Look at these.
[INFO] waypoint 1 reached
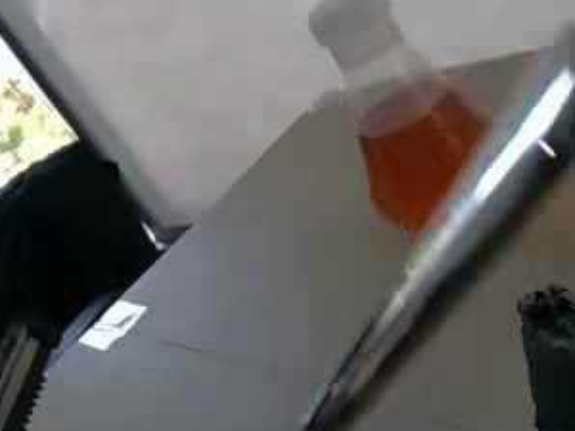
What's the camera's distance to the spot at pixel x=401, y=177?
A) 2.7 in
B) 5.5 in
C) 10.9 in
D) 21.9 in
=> D)
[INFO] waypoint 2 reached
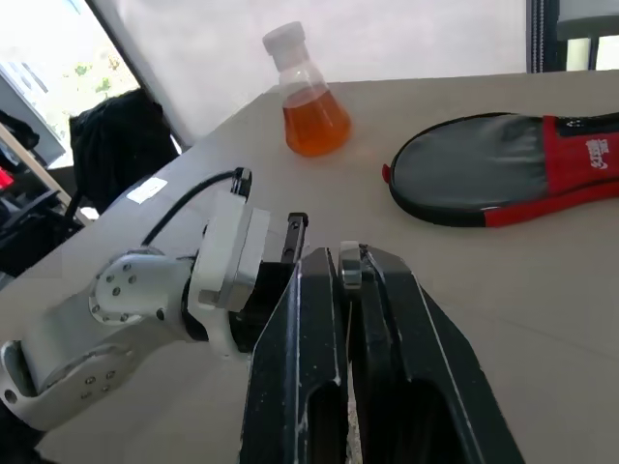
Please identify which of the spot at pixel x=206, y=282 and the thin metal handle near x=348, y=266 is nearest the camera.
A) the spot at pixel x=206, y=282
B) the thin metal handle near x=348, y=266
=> B)
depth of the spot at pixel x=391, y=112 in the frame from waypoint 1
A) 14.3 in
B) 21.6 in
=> B)
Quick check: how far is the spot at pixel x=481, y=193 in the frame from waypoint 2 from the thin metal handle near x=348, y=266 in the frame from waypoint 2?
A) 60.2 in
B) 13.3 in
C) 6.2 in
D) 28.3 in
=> B)
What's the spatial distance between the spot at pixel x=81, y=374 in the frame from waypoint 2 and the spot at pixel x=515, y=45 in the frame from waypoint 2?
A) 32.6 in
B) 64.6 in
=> A)
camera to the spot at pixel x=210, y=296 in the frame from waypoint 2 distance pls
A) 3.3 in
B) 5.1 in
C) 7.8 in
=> C)
